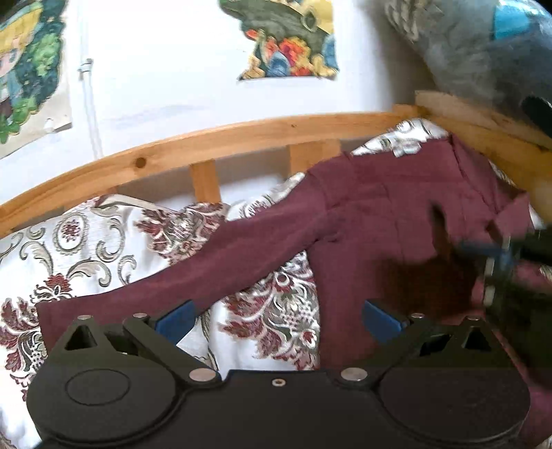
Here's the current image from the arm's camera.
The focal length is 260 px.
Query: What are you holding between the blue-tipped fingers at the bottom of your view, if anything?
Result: Nothing
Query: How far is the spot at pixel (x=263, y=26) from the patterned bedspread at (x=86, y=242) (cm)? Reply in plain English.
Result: Measured in 3D, the distance from the spot at pixel (x=263, y=26) to the patterned bedspread at (x=86, y=242) is 52.0 centimeters.
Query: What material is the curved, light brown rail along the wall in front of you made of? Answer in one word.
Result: Wood
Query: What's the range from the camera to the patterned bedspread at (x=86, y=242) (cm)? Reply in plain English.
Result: The patterned bedspread at (x=86, y=242) sits 31.3 centimeters from the camera.
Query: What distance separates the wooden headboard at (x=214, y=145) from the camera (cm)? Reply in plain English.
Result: The wooden headboard at (x=214, y=145) has a depth from the camera of 42.1 centimeters.
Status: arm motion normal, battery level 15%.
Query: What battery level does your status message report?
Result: My battery level is 15%.
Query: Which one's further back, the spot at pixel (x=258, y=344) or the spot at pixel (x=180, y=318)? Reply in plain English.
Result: Between the spot at pixel (x=258, y=344) and the spot at pixel (x=180, y=318), the greater distance from the camera belongs to the spot at pixel (x=258, y=344).
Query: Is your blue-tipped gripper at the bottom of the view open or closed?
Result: Open
